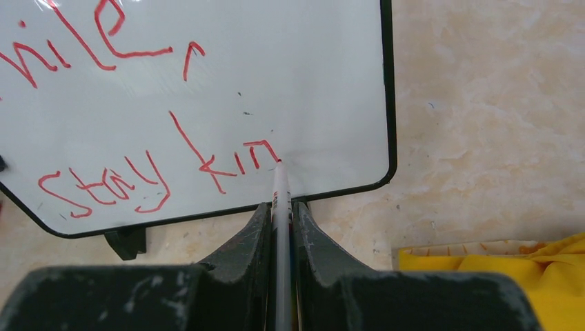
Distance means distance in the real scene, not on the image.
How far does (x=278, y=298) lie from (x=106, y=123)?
173mm

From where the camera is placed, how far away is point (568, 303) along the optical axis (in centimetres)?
15.1

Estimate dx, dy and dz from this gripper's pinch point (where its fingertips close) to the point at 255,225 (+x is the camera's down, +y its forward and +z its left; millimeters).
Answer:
(1, -37, 10)

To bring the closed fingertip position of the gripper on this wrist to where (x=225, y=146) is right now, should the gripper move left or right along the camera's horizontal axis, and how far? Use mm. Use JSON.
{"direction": "left", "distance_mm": 43}

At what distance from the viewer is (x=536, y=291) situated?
155mm

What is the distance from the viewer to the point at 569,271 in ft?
0.53

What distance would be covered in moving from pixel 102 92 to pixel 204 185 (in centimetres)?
9.1

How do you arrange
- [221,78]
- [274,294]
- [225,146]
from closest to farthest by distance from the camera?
[274,294] < [221,78] < [225,146]

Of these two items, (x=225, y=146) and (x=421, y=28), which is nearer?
(x=225, y=146)

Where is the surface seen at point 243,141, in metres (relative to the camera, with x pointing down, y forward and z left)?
(-0.018, 0.207, 0.034)

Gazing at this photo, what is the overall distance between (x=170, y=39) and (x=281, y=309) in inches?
6.01

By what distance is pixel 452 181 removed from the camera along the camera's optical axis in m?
0.25

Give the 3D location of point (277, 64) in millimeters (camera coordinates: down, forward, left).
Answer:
(-61, 176, 9)

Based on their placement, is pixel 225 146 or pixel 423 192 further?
pixel 423 192

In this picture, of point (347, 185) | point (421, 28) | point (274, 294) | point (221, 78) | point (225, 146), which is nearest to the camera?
point (274, 294)

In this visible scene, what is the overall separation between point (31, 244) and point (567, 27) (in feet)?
1.80

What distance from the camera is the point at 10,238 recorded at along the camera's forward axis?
0.30m

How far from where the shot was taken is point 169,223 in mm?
251

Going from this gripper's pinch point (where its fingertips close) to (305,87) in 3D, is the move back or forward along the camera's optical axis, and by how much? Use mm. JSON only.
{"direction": "forward", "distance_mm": 36}

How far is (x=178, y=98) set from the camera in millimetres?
187

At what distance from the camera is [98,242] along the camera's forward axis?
281 mm

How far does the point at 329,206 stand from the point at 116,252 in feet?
0.62

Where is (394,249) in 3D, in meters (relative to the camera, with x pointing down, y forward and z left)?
(0.067, 0.240, -0.082)

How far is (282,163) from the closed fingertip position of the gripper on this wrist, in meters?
0.07

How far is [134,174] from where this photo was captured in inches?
8.72

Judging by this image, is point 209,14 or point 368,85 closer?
point 209,14

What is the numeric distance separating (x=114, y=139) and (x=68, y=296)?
7.88 inches
